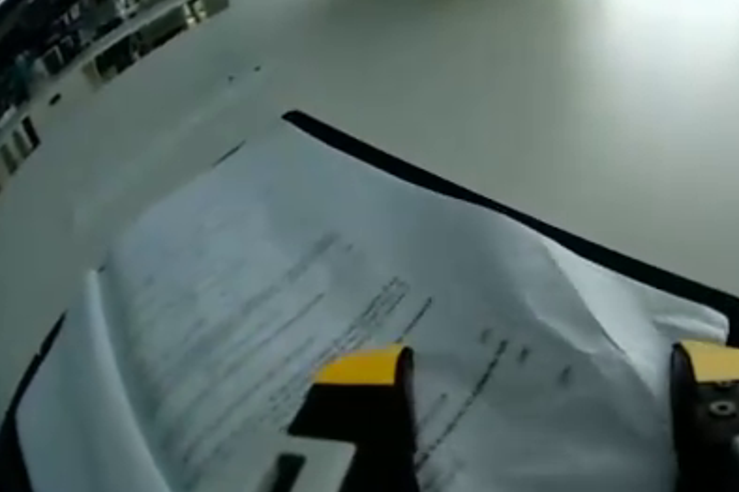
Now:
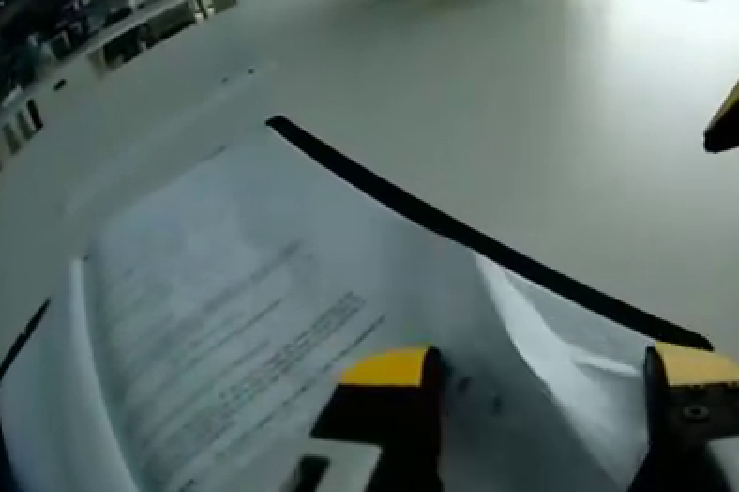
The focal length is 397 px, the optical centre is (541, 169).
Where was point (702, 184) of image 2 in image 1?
[723, 158]
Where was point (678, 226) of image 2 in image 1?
[706, 197]
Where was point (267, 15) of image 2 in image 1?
[266, 13]
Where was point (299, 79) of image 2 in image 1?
[310, 73]
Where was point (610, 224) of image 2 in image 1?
[643, 198]
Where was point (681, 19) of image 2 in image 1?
[681, 0]
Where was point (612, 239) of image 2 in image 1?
[647, 212]
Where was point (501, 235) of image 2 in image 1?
[540, 214]
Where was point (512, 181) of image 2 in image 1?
[544, 161]
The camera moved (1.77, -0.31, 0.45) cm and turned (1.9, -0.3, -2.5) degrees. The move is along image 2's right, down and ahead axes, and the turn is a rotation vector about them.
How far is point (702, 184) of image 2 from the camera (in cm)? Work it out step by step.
Match in image 1: (723, 158)
Lens distortion: too large to triangulate
Depth by eye ≈ 21.0 cm
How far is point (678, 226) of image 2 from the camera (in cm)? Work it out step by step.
Match in image 1: (706, 197)
Lens distortion: too large to triangulate
Depth by eye ≈ 18.4 cm
